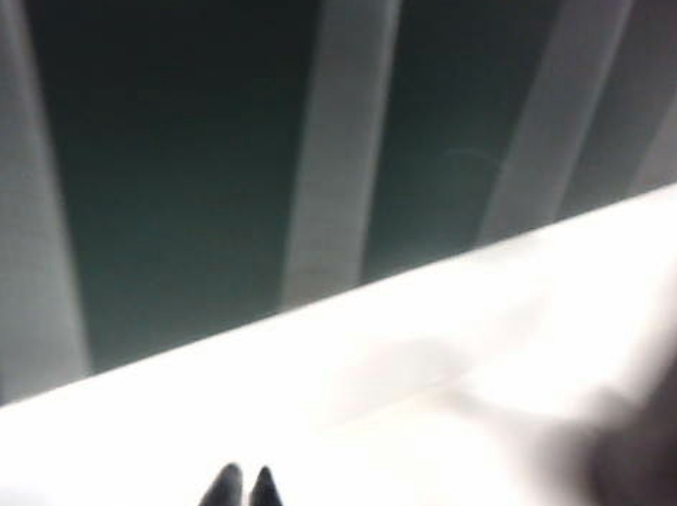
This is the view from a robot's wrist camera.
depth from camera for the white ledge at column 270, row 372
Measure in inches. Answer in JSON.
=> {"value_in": 8.0}
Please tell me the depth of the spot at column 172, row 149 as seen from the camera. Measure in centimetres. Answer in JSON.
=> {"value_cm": 15.1}
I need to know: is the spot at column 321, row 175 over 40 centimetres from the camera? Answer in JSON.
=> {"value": false}
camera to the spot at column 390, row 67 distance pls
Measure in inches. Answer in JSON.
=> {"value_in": 6.7}
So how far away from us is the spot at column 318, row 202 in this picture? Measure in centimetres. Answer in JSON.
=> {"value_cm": 18.5}
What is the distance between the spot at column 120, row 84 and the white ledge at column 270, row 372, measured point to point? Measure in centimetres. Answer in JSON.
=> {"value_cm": 10.2}
